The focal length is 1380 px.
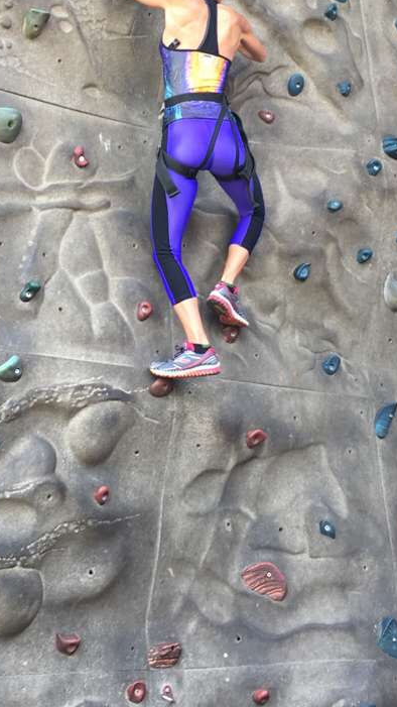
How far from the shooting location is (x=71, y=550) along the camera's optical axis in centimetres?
411

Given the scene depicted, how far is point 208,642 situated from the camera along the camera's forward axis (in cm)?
436

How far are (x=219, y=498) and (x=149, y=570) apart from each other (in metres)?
0.34

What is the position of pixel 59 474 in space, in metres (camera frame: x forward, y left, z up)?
(4.11, 0.41, -0.35)

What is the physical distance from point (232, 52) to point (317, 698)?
209 cm

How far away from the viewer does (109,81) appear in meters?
4.43

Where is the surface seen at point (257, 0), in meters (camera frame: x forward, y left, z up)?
(4.88, -0.21, 1.26)

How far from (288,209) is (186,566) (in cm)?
130

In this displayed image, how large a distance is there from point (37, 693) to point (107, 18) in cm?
210

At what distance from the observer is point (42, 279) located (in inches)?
164

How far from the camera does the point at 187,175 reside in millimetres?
4328

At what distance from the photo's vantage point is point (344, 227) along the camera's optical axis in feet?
16.5

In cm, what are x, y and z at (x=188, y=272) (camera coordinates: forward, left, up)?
(451, 3, 26)

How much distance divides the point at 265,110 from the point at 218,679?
6.32 ft

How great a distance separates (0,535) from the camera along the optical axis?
13.1 ft

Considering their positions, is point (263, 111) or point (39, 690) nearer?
point (39, 690)

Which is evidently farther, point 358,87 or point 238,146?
point 358,87

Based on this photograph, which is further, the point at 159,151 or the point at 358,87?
the point at 358,87

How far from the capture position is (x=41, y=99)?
4255 mm

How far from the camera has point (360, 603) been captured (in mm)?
4741

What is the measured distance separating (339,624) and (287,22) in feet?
6.95
